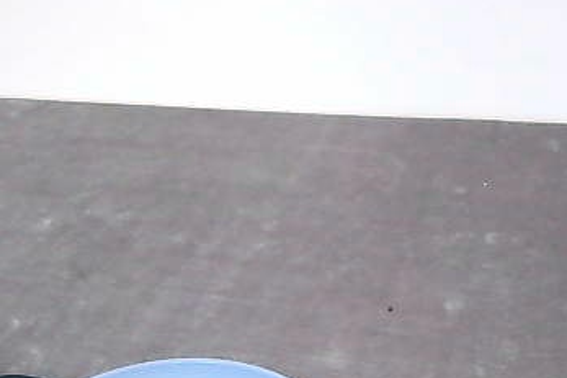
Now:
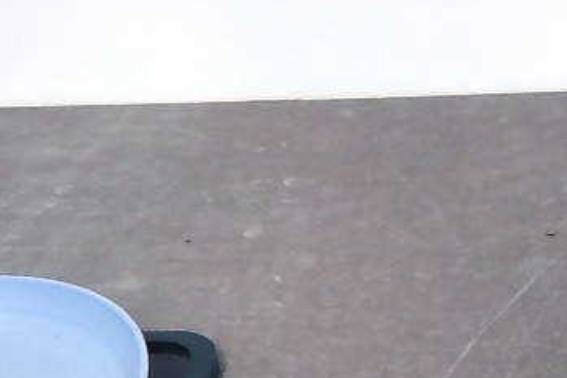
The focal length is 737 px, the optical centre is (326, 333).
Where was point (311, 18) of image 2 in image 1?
[527, 40]
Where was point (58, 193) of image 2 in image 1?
[265, 231]
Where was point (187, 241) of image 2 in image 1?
[389, 309]
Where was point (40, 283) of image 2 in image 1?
[265, 375]
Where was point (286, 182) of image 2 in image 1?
[488, 239]
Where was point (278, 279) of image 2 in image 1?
[481, 372]
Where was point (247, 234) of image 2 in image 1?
[449, 307]
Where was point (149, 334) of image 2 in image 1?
out of view
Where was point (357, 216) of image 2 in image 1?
[563, 296]
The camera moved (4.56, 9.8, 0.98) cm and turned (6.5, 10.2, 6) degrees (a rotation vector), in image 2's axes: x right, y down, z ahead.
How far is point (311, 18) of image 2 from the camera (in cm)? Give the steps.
In image 1: (527, 40)
Lens distortion: small
Without the rotation = (527, 40) rotated by (-6.5, -10.2, -6) degrees = (361, 128)
Shift in y = 128 − 18 = 110 px
Pixels from centre = 128 − 333 = -205 px
Depth = (focal length × move down − pixels from centre × move ahead) ÷ shift = (737 × 9.8 − (-205) × 0.98) ÷ 110 = (7222.6 − (-200.9)) ÷ 110 = 7423.5 ÷ 110 = 67.5 cm
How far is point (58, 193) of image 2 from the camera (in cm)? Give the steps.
In image 1: (265, 231)
Lens distortion: small
Without the rotation = (265, 231) rotated by (-6.5, -10.2, -6) degrees = (124, 327)
Shift in y = 327 − 193 = 134 px
Pixels from centre = 327 − 333 = -6 px
Depth = (focal length × move down − pixels from centre × move ahead) ÷ shift = (737 × 9.8 − (-6) × 0.98) ÷ 134 = (7222.6 − (-5.88)) ÷ 134 = 7228.48 ÷ 134 = 53.9 cm
